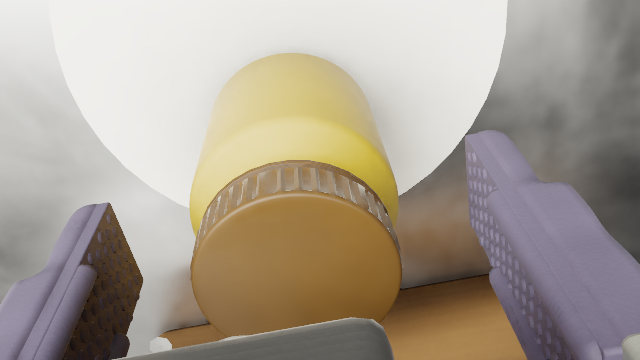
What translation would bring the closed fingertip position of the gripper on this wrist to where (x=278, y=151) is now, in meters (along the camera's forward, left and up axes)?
(-0.014, 0.004, 0.016)

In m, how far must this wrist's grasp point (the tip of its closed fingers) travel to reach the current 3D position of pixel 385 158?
0.029

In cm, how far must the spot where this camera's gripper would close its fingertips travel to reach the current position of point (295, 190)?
3.3

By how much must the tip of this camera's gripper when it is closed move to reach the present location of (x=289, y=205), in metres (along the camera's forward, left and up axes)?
(-0.032, 0.000, 0.003)

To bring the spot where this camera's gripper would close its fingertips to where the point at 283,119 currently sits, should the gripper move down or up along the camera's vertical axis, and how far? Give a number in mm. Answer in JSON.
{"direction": "up", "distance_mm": 24}

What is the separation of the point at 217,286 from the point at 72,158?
0.121 m

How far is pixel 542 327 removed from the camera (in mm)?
112

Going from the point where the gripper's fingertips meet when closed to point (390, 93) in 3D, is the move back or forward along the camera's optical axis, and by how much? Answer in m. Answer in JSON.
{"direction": "forward", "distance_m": 0.053}

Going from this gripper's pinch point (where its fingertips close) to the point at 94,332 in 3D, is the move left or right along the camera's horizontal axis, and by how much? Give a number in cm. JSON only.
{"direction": "left", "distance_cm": 4.4}

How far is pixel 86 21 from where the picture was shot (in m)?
0.192

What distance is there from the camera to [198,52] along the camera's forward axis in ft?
0.653

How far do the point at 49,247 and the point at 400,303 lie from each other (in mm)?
155

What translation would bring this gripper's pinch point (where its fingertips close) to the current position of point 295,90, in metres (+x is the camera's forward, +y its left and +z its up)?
(0.008, 0.000, 0.034)

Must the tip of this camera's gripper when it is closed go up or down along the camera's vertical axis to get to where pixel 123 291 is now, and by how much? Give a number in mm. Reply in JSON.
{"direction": "down", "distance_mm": 21}

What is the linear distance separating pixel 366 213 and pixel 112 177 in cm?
14.0

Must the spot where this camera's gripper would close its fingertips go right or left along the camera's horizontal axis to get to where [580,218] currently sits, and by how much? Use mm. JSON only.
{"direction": "right", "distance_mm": 57}

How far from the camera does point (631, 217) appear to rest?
257mm

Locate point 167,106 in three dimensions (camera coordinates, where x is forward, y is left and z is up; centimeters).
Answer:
(20.8, 5.5, 2.7)

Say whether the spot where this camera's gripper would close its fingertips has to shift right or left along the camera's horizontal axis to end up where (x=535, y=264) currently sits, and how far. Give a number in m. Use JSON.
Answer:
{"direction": "right", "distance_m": 0.046}

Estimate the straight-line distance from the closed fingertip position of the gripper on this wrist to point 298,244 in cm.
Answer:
2.7
